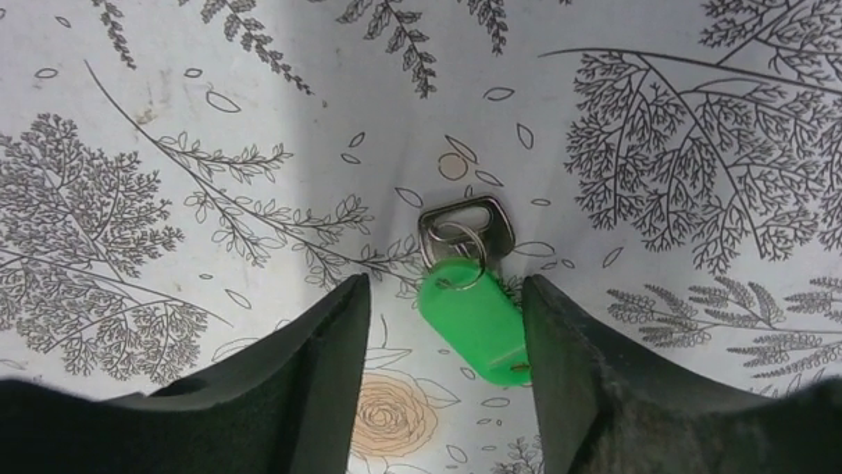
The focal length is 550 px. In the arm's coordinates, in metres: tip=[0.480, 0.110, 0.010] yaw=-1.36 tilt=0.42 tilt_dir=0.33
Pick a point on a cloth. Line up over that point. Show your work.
Cloth: pixel (260, 66)
Going straight down, the gripper lands at: (447, 282)
Error right in the image ≈ -0.043 m
Error up in the image ≈ 0.057 m
Image right, in the arm's axes = (cos(yaw), sin(yaw)) = (cos(-1.36), sin(-1.36)) = (0.209, -0.978)
Image up, in the arm's axes = (-sin(yaw), cos(yaw)) = (0.978, 0.209)
Move = error right × image right + error up × image up = -0.043 × (0.209, -0.978) + 0.057 × (0.978, 0.209) = (0.047, 0.054) m
Goal = tip + move = (0.480, 0.110) + (0.047, 0.054) = (0.527, 0.164) m
Length of the move = √(0.047² + 0.054²) = 0.072 m
Lined up before the move (within 0.02 m)? 0.072 ≥ 0.02, so no
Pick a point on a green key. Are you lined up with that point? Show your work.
Green key: pixel (464, 305)
Going straight down, the gripper lands at: (447, 282)
Error right in the image ≈ 0.006 m
Error up in the image ≈ -0.006 m
Image right, in the arm's axes = (cos(yaw), sin(yaw)) = (cos(-1.36), sin(-1.36)) = (0.209, -0.978)
Image up, in the arm's axes = (-sin(yaw), cos(yaw)) = (0.978, 0.209)
Move = error right × image right + error up × image up = 0.006 × (0.209, -0.978) + (-0.006) × (0.978, 0.209) = (-0.005, -0.007) m
Goal = tip + move = (0.480, 0.110) + (-0.005, -0.007) = (0.475, 0.103) m
Length of the move = √((-0.005)² + (-0.007)²) = 0.009 m
Lined up (within 0.02 m)? 0.009 < 0.02, so yes
